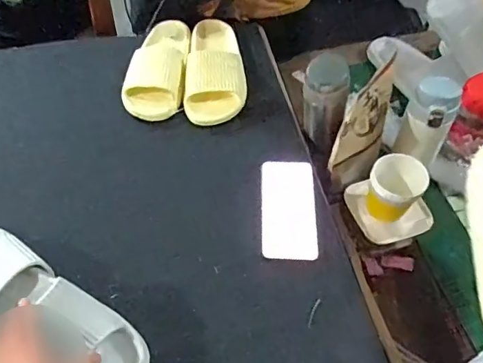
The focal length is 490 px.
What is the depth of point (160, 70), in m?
0.848
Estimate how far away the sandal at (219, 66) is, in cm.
87.5
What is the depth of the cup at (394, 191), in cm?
70.5
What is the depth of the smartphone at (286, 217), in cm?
69.2
